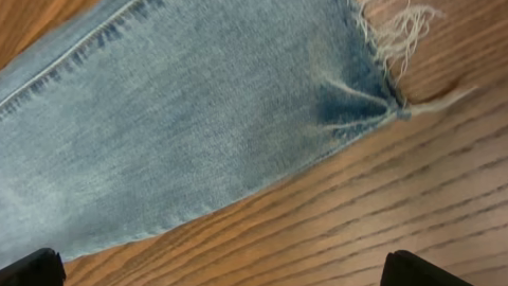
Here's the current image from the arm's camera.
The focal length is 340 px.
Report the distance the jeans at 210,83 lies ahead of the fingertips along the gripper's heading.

11.7 centimetres

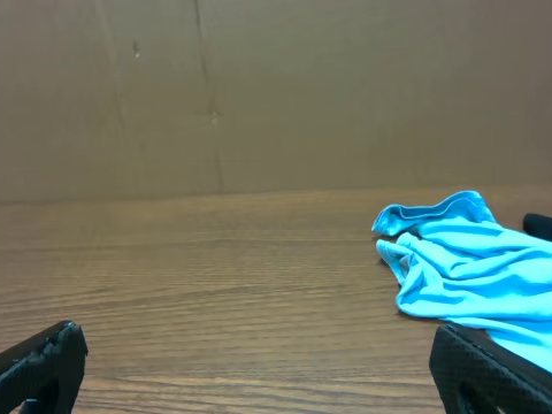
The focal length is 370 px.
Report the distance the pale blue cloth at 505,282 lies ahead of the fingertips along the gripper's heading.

21.6 centimetres

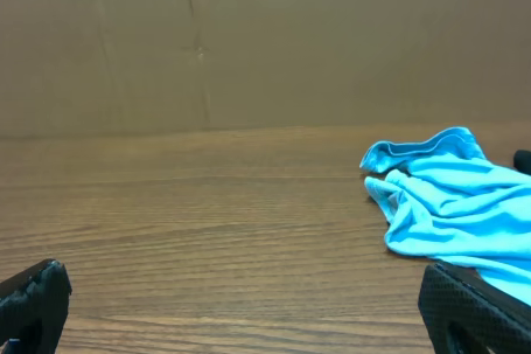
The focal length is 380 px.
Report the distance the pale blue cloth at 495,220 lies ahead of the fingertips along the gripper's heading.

21.6 centimetres

